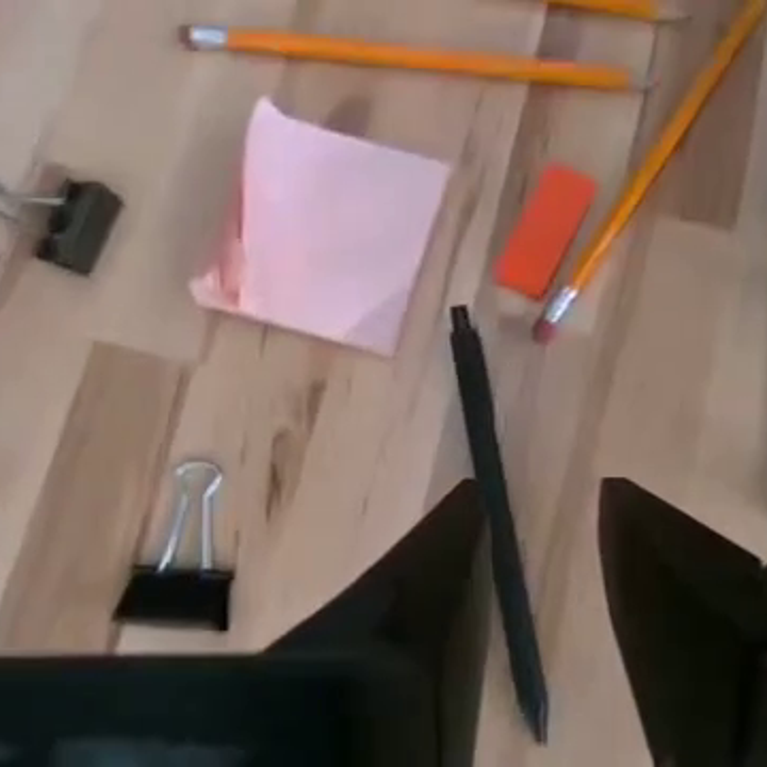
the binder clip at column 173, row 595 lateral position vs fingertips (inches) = left: 4.5
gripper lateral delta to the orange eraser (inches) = right: 0.7
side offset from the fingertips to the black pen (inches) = left: 0.7
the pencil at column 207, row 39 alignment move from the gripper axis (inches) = left: 4.8, up: 3.4
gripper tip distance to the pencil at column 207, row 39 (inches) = 9.9
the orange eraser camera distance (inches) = 10.0
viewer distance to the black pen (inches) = 9.5
